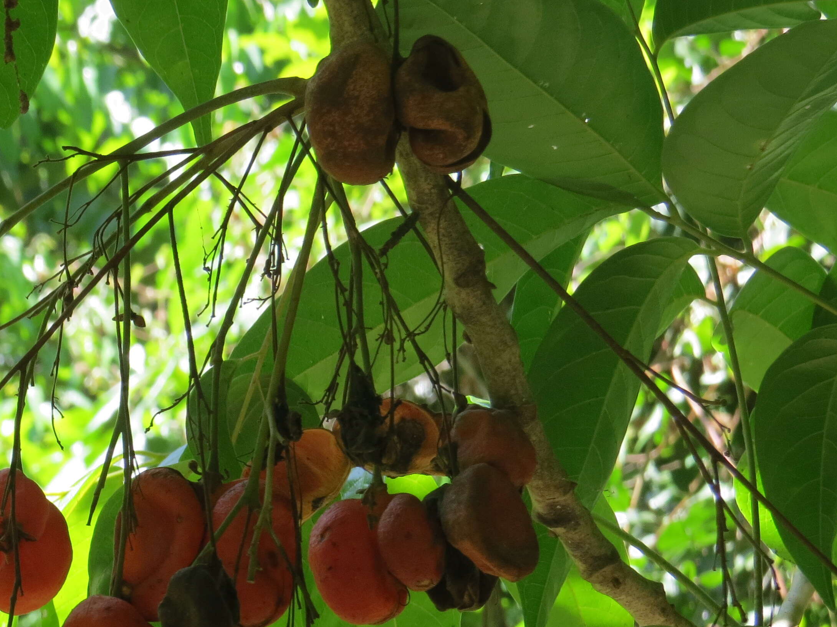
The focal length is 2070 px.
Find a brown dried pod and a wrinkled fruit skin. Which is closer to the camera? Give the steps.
Brown dried pod: pixel (354, 113), depth ≈ 33.0 cm
Wrinkled fruit skin: pixel (160, 537), depth ≈ 37.3 cm
Compare the depths: 33.0 < 37.3
Answer: brown dried pod
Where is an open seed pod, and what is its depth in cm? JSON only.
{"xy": [441, 106], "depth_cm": 32.7}
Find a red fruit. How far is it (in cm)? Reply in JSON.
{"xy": [268, 558], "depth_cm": 36.8}
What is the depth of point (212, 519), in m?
0.367
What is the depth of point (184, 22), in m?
0.451
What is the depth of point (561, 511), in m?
0.383
